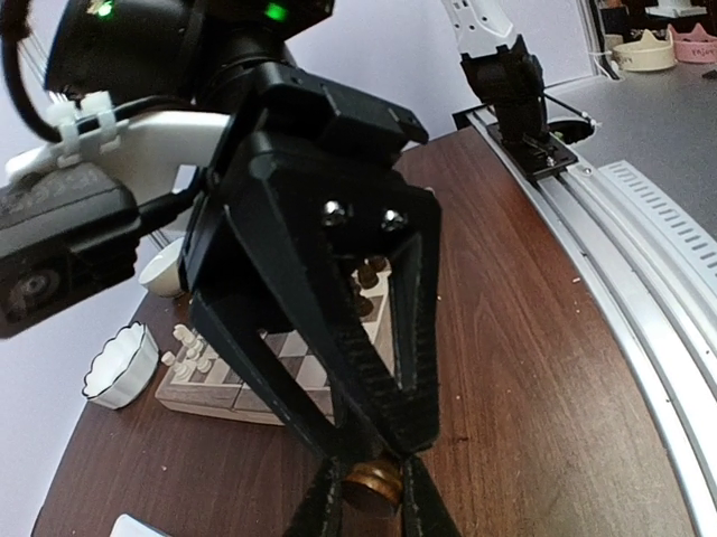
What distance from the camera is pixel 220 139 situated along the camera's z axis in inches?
4.06

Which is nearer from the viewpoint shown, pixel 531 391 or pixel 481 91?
pixel 531 391

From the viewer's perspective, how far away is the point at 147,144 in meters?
0.09

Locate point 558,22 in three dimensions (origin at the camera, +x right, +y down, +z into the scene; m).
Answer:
(0.348, -0.471, 0.520)

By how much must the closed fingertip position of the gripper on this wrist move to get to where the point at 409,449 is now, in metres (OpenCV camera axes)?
(0.009, -0.012, -0.008)

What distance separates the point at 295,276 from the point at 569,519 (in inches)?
7.63

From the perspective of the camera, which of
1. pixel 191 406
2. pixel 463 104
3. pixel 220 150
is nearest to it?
pixel 220 150

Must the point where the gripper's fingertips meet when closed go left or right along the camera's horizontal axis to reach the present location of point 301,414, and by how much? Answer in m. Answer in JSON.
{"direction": "left", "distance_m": 0.022}

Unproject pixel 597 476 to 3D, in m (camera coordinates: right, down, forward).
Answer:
(0.129, 0.111, 0.165)

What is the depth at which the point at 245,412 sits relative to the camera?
0.965 feet

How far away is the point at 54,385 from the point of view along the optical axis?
1.488 ft

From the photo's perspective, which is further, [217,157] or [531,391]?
[531,391]

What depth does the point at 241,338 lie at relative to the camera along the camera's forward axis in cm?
11.9

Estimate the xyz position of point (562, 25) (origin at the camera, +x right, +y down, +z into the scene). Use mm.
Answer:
(358, -469, 521)

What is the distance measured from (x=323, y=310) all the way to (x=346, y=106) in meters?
0.06

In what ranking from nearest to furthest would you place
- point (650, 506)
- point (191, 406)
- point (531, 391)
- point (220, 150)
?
point (220, 150) < point (650, 506) < point (531, 391) < point (191, 406)

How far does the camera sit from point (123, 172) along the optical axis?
0.09 m

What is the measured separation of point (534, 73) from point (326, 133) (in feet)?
1.26

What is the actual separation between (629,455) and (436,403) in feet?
0.53

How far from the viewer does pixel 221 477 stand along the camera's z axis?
0.905 ft

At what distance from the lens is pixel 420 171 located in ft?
1.75

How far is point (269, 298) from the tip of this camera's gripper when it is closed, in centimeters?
7.3

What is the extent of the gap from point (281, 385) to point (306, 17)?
170mm

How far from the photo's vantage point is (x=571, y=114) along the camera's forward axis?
466mm

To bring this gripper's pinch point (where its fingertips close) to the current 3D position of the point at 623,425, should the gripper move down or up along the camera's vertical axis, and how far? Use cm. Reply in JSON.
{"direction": "down", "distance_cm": 3.4}
